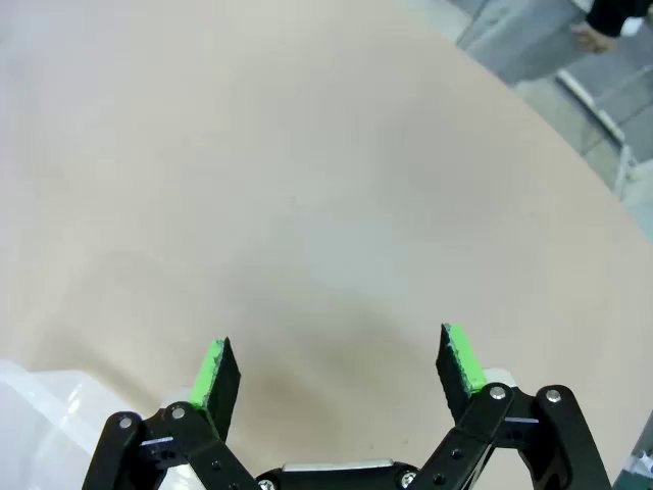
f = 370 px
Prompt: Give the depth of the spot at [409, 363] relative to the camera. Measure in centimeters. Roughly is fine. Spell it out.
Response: Twenty-five centimetres.

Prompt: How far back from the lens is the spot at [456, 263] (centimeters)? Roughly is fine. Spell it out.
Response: Twenty-six centimetres.

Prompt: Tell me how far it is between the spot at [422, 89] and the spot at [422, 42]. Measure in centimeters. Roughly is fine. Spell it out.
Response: Five centimetres.

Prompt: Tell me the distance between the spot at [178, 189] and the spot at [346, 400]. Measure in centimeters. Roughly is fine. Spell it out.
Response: Nineteen centimetres.

